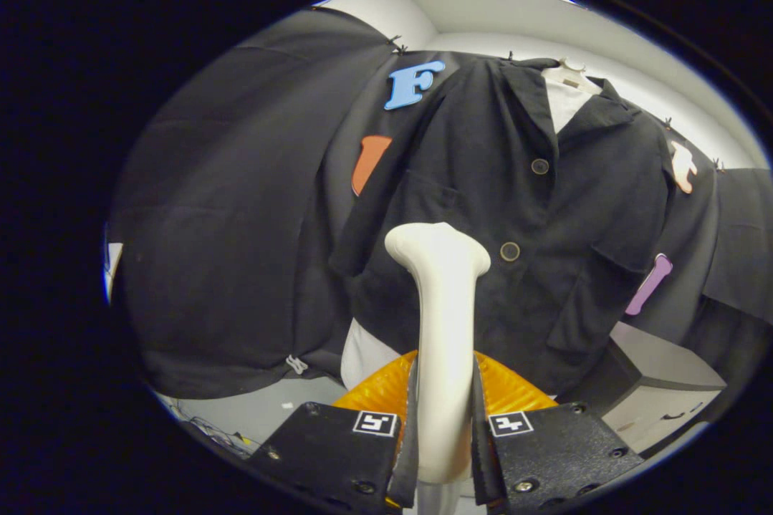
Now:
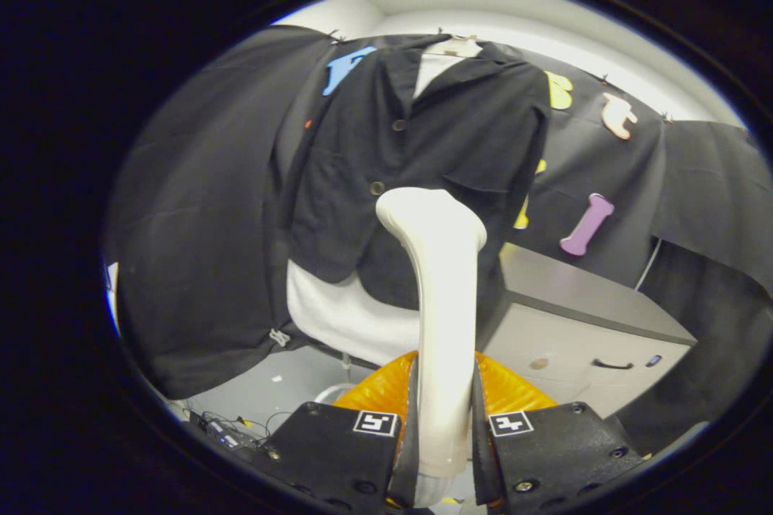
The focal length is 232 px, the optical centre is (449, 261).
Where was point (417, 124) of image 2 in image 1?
[562, 171]
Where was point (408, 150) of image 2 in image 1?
[553, 204]
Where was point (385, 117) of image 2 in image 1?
[520, 150]
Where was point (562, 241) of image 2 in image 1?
[628, 303]
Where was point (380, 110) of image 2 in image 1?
[512, 139]
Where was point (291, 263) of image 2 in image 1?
[354, 327]
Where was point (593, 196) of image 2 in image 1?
[658, 256]
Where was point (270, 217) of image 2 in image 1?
[309, 240]
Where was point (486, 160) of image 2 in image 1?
[630, 231]
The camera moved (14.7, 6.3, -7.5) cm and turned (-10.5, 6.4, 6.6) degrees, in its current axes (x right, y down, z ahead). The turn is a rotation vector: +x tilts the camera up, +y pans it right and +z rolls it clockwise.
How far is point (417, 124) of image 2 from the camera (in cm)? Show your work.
Same point in image 1: (562, 171)
Lens distortion: too large to triangulate
Estimated depth: about 30.0 cm
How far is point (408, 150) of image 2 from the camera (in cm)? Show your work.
Same point in image 1: (553, 204)
Lens distortion: too large to triangulate
Estimated depth: about 31.3 cm
